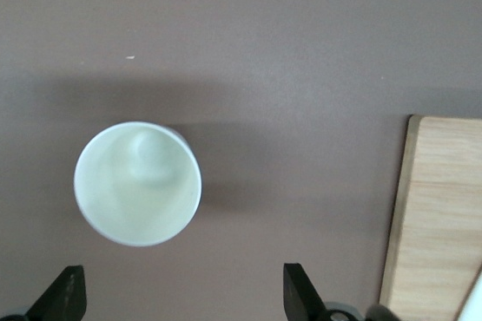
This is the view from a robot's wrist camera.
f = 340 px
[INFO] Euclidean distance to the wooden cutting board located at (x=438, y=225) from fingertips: 22.5 cm.
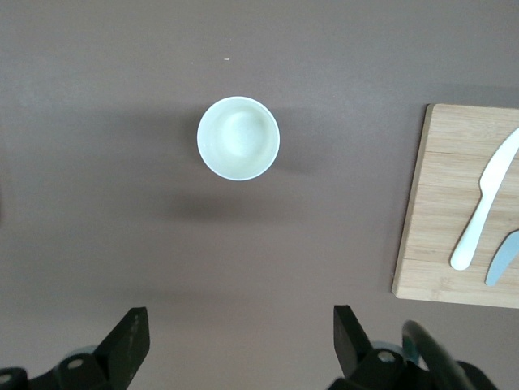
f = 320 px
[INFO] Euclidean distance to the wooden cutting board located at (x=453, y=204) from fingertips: 31.0 cm.
